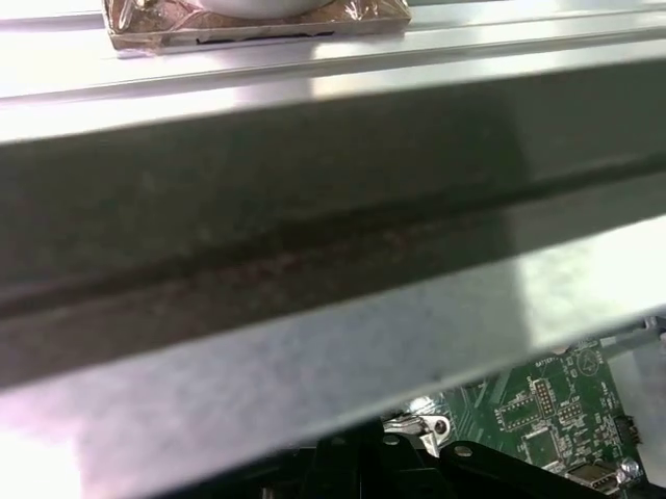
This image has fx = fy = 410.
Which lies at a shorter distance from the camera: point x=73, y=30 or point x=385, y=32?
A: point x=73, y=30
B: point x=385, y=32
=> A
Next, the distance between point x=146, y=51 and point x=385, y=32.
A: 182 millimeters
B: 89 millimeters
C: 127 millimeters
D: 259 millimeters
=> C
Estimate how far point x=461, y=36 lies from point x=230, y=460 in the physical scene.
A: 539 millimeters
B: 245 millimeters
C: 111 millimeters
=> B
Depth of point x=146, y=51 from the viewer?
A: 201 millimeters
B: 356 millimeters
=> A
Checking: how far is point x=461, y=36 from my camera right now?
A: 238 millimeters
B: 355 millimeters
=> A
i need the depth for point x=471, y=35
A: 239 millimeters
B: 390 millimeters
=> A
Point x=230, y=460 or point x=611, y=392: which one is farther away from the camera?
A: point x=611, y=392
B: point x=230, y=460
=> A
